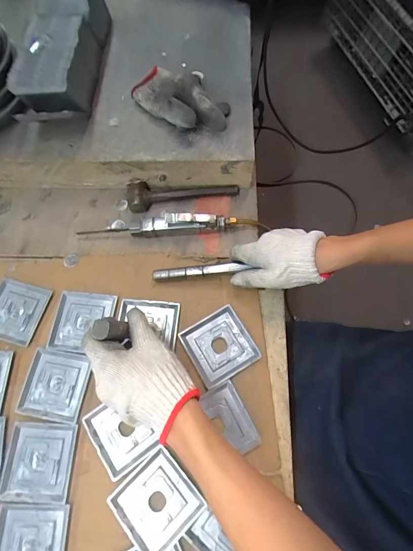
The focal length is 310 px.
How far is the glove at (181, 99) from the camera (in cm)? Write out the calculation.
Opposite edges: (131, 93), (230, 106)
Actual size across the view ≈ 16.2 cm
Size in pixels = √((230 − 131)² + (106 − 93)²) = 100 px
Depth = focal length × actual size / size in pixels = 310 × 16.2 / 100 = 50.2 cm
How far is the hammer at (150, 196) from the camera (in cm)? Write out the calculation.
Opposite edges: (126, 193), (238, 193)
Actual size across the view ≈ 19.5 cm
Size in pixels = 238 − 126 = 112 px
Depth = focal length × actual size / size in pixels = 310 × 19.5 / 112 = 54.0 cm
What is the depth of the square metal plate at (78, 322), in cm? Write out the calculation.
Opposite edges: (93, 293), (75, 352)
Actual size across the view ≈ 9.6 cm
Size in pixels = √((93 − 75)² + (352 − 293)²) = 62 px
Depth = focal length × actual size / size in pixels = 310 × 9.6 / 62 = 48.0 cm
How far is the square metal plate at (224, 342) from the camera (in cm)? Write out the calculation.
Opposite edges: (192, 364), (247, 331)
Actual size across the view ≈ 9.3 cm
Size in pixels = √((247 − 192)² + (364 − 331)²) = 64 px
Depth = focal length × actual size / size in pixels = 310 × 9.3 / 64 = 45.0 cm
